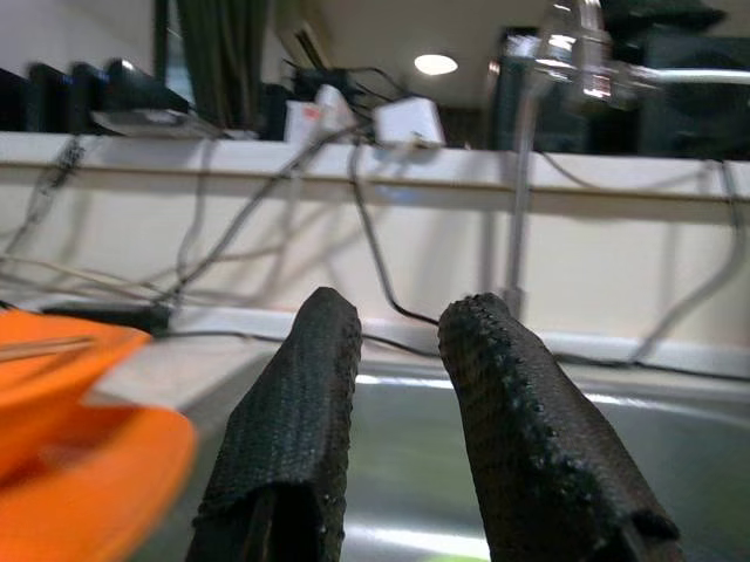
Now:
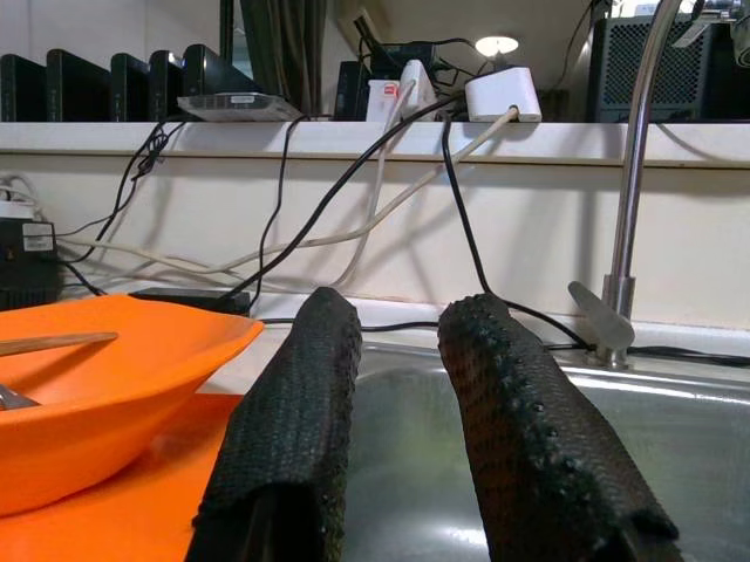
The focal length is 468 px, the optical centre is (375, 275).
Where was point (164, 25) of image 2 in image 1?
[90, 31]
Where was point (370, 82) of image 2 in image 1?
[290, 103]
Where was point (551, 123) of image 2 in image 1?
[452, 149]
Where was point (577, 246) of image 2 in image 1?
[478, 261]
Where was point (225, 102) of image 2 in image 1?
[142, 119]
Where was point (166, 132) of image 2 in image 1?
[83, 145]
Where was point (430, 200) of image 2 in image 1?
[346, 218]
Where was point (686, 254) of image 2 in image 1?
[570, 269]
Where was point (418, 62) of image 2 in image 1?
[332, 88]
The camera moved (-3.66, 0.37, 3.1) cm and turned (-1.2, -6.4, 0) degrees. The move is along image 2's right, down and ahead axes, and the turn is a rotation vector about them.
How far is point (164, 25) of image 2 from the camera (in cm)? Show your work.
Match in image 1: (90, 31)
Lens distortion: small
Without the rotation = (90, 31) rotated by (1.2, 6.4, 0) degrees = (155, 33)
Disparity in x = 155 - 164 = -9 px, too small to triangulate
Estimated depth: about 110.6 cm
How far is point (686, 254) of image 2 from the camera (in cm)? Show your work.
Match in image 1: (570, 269)
Lens distortion: small
Without the rotation = (570, 269) rotated by (1.2, 6.4, 0) degrees = (635, 259)
Disparity in x = 635 - 686 = -51 px
Pixels from centre = 635 - 375 = 260 px
Depth = (focal length * move right - pixels from centre * move ahead) / disparity = (468 * (-3.66) - 260 * 3.1) / (-51) = (-1712.88 - 806) / (-51) = -2518.88 / (-51) = 49.4 cm
